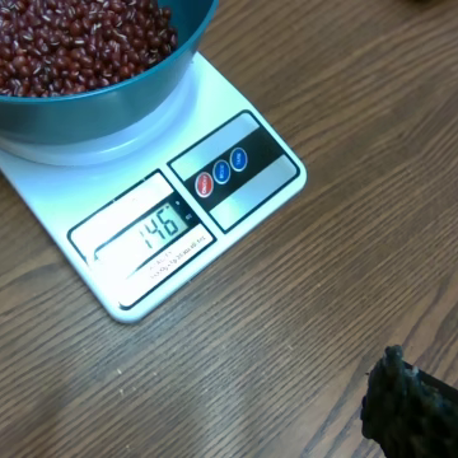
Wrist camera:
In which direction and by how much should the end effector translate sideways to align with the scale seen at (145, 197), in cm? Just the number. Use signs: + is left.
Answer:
2.0
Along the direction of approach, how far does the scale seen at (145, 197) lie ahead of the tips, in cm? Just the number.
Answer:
15.5
